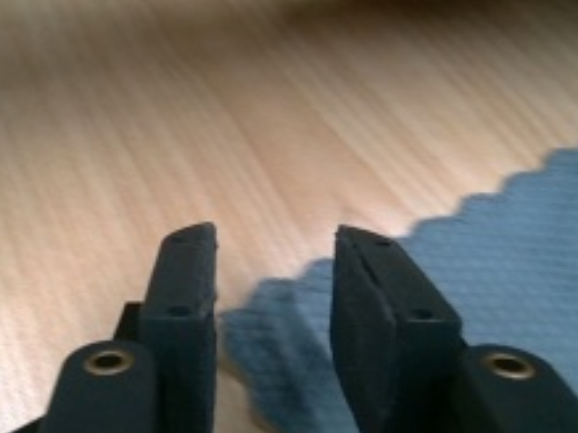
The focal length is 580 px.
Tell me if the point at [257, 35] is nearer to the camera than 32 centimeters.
Yes
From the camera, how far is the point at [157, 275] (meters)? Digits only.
0.079
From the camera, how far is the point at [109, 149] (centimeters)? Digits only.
14.0
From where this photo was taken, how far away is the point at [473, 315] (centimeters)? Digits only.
12.3
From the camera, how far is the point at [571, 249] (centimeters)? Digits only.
13.5
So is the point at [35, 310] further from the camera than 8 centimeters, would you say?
Yes
